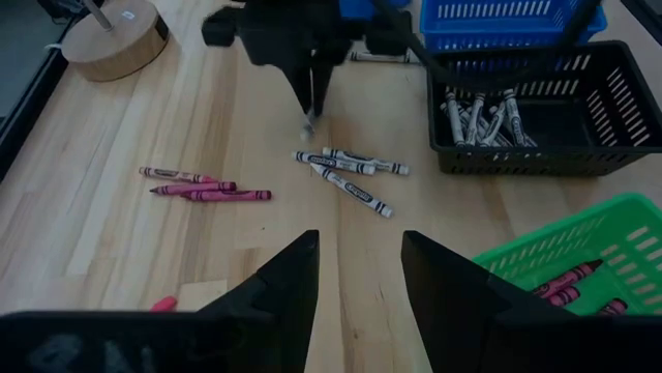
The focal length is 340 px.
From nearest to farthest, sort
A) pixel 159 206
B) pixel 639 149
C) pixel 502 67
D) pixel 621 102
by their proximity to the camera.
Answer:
pixel 639 149 < pixel 621 102 < pixel 502 67 < pixel 159 206

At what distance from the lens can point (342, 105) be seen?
355 millimetres

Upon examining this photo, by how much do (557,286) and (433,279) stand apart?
19.5 centimetres

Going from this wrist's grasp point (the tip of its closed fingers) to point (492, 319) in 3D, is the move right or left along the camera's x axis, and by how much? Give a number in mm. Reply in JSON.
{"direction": "right", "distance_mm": 18}

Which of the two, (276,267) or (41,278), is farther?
(41,278)

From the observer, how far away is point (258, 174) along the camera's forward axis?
325mm

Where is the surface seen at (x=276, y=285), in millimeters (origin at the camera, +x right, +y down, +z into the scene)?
(-11, 19, 68)

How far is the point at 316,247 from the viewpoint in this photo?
0.093m

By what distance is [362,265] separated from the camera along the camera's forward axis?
262 mm

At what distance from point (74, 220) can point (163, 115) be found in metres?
0.145

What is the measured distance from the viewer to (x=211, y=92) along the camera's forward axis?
0.401 metres

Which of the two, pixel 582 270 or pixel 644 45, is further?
pixel 644 45

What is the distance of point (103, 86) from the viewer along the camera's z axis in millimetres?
446

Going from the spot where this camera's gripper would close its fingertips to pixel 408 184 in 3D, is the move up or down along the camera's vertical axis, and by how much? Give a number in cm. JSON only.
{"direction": "up", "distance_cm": 2.3}

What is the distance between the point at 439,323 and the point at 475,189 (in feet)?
0.738

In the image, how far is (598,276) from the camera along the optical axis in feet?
0.755

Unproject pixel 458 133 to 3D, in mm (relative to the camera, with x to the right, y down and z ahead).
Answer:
(108, -48, 287)

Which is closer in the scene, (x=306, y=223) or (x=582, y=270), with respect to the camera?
(x=582, y=270)

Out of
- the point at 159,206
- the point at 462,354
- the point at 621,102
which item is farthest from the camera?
the point at 159,206

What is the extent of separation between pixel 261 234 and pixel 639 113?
30.5cm

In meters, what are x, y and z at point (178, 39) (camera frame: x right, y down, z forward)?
(-0.221, -0.213, 0.475)

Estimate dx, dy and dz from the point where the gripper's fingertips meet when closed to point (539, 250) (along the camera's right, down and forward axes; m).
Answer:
(0.122, 0.020, 0.104)

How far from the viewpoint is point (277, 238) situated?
0.939 feet

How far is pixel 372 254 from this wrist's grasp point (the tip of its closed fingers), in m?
0.161

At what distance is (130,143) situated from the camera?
1.241 ft

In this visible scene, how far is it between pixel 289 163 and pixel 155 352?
0.296m

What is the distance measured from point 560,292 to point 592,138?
147 millimetres
